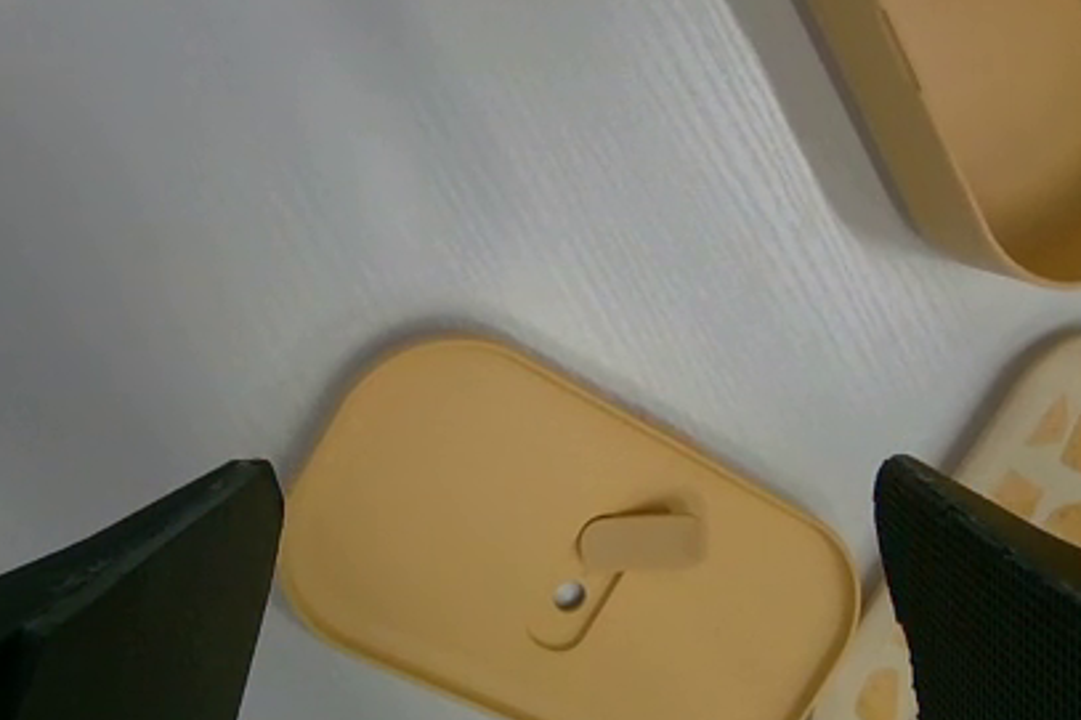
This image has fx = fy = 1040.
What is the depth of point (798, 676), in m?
0.35
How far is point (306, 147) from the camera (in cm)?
27.6
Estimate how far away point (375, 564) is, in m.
0.30
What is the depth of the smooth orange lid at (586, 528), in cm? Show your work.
Actual span ≈ 10.3 cm
Edges: (488, 713), (645, 420)
Apparent span = √((645 − 488)² + (713 − 420)²) = 332 px
Distance from the camera = focal length × actual span ÷ apparent span = 1040 × 10.3 ÷ 332 = 32.3 cm
